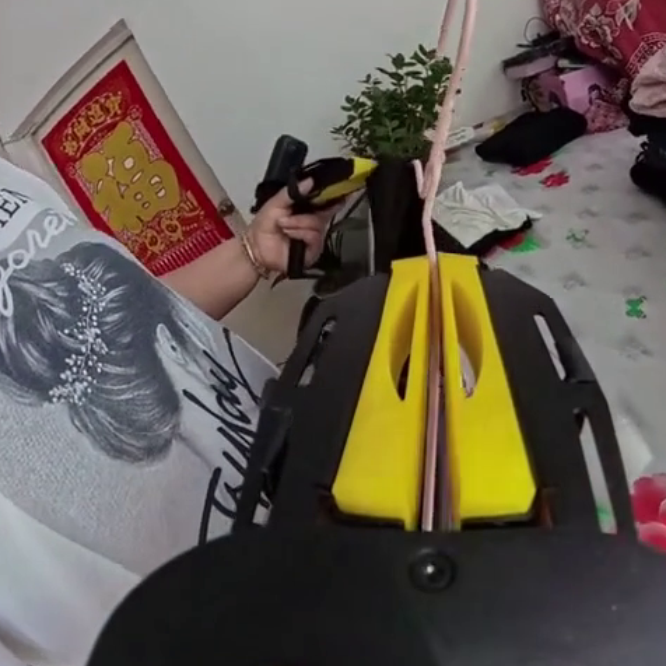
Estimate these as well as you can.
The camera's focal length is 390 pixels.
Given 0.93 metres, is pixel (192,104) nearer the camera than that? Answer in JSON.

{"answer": false}

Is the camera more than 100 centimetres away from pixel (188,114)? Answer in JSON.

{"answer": true}

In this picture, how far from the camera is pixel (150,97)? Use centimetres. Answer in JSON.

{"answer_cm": 163.1}

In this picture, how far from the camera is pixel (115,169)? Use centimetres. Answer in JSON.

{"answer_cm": 189.4}

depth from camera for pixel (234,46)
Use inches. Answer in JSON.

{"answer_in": 53.5}

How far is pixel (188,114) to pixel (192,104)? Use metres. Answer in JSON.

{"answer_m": 0.050}

